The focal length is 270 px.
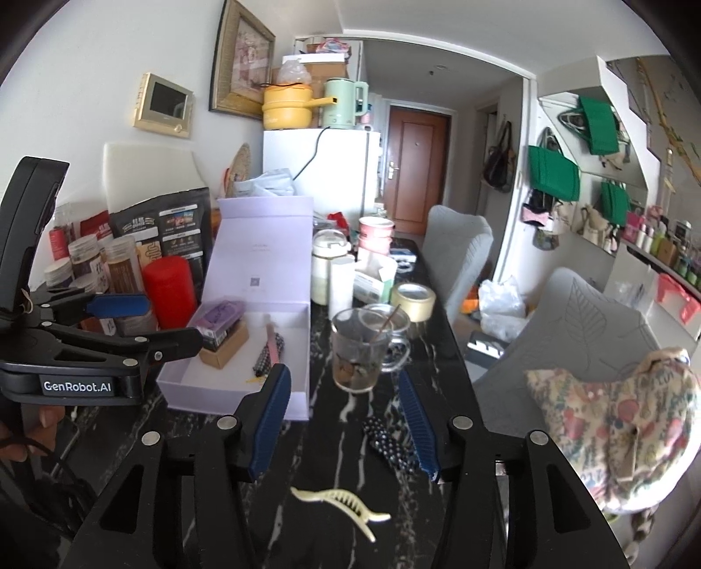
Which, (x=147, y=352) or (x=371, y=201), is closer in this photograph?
(x=147, y=352)

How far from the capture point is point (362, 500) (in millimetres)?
249

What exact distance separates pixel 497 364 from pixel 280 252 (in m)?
0.566

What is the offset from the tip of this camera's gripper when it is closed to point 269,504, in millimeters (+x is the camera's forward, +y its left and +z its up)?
(105, 87, -198)

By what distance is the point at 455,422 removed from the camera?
0.253 ft

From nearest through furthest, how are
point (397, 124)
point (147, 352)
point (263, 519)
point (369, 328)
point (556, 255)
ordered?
1. point (147, 352)
2. point (263, 519)
3. point (369, 328)
4. point (556, 255)
5. point (397, 124)

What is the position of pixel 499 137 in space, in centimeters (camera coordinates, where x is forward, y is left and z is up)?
(174.5, -133.7, 140.2)

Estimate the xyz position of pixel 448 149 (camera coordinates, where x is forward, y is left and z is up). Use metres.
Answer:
(3.224, -1.480, 2.143)

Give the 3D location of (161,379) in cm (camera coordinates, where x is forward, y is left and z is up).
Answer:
(31.5, 26.7, -11.8)

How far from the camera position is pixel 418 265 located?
2.939ft

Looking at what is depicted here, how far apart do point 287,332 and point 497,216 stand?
7.045ft

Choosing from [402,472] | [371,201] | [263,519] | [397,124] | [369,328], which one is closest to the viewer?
[263,519]

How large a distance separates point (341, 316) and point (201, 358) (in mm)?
254

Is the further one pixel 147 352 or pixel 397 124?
pixel 397 124

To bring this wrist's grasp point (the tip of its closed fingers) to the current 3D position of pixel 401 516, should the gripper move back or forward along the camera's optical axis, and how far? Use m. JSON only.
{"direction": "forward", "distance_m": 0.099}

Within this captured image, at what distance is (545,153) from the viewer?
1.243 meters

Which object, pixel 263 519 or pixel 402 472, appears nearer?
pixel 263 519

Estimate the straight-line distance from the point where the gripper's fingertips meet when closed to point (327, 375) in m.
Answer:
0.318

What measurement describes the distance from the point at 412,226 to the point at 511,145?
92.70 inches

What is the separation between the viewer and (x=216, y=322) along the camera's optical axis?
1.332ft

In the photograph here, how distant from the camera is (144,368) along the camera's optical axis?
95 mm

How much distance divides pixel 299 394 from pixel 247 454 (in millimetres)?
268

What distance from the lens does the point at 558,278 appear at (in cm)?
44.3

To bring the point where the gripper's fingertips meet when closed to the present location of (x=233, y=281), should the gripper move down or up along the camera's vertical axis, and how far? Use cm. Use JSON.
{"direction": "up", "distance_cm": 7.1}

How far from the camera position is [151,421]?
296mm

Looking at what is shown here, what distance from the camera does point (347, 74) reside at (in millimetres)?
990

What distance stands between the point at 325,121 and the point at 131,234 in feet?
3.039
